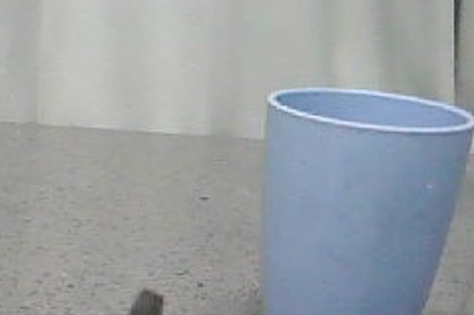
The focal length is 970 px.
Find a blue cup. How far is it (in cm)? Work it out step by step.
Pixel: (365, 164)
Edge pixels: (264, 222), (441, 249)
Size in the image = √((441 - 264)² + (249 - 222)²) = 179 px
Real size ≈ 6.7 cm
Distance from the camera = focal length · real size / size in the image = 970 · 6.7 / 179 = 36.3 cm
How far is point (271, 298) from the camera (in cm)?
39.7
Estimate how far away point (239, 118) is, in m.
0.808
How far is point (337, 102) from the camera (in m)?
0.417
